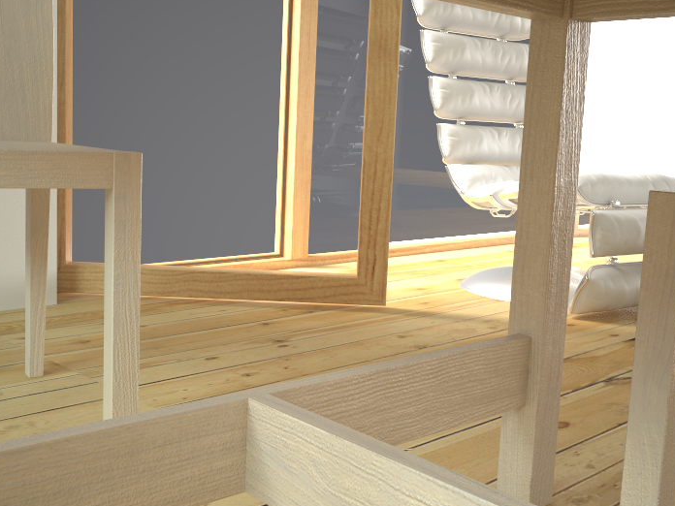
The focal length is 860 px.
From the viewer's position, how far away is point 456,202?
3.64 metres

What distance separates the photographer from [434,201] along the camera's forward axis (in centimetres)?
354

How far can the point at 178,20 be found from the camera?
7.34ft

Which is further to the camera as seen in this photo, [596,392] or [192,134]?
[192,134]

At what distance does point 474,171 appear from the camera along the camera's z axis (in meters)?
2.71

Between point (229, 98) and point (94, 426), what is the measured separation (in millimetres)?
1653

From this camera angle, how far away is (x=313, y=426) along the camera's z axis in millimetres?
730

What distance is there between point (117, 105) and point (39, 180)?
3.89ft

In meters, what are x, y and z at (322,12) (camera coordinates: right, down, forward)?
(-0.04, -0.63, 2.23)

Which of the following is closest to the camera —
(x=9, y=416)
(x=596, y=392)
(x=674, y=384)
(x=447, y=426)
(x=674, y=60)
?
(x=674, y=384)

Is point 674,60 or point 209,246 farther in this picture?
point 674,60

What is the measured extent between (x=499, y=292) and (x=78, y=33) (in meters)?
1.40

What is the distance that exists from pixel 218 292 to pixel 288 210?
290mm

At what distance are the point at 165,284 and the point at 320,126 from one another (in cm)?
59

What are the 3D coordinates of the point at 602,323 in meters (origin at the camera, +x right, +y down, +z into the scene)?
(0.71, 0.19, 2.31)

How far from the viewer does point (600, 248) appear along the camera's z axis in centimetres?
227

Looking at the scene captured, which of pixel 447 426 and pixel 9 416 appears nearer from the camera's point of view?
pixel 447 426

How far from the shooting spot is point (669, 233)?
824mm

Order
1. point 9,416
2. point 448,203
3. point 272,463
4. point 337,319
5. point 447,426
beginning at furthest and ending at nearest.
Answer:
point 448,203 → point 337,319 → point 9,416 → point 447,426 → point 272,463

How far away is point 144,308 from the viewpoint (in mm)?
2234

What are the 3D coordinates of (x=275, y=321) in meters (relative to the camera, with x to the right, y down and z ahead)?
(-0.15, 0.17, 2.16)

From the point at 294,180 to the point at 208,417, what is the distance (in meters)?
1.56

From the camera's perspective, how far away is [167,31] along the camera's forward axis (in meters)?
2.24
